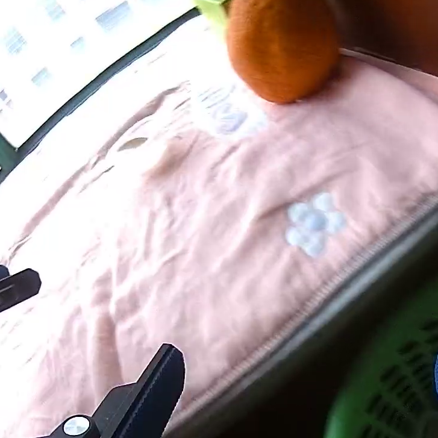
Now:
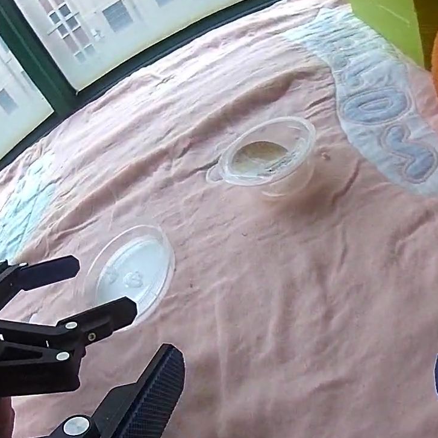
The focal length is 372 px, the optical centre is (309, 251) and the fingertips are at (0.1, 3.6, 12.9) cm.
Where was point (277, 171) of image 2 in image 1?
[146, 154]
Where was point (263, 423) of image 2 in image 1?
[134, 295]
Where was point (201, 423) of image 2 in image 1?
[101, 312]
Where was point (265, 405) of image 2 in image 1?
[135, 285]
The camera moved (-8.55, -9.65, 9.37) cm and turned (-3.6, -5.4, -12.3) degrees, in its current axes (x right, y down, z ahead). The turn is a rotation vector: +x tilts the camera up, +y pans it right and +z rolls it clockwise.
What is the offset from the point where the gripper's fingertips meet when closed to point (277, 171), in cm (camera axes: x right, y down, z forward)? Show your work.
Same point in image 1: (146, 154)
Lens distortion: too large to triangulate
Depth ≈ 23.6 cm
Right of the camera = (x - centre x) * depth / focal length = (277 - 309) * 23.6 / 372 = -2.0 cm
Down from the camera = (y - centre y) * depth / focal length = (171 - 251) * 23.6 / 372 = -5.1 cm
From the fingertips = (right, down, depth) - fingertips = (-2.0, -5.1, 23.6) - (0.1, 3.6, 12.9) = (-2.1, -8.7, 10.7) cm
Between the fingers? no
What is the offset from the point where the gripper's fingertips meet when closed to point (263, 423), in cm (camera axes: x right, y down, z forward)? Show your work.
Same point in image 1: (134, 295)
Lens distortion: too large to triangulate
Depth ≈ 17.5 cm
Right of the camera ≈ -2.4 cm
Down from the camera ≈ 8.8 cm
From the fingertips = (right, down, depth) - fingertips = (-2.4, 8.8, 17.5) - (0.1, 3.6, 12.9) = (-2.5, 5.2, 4.6) cm
Between the fingers? no
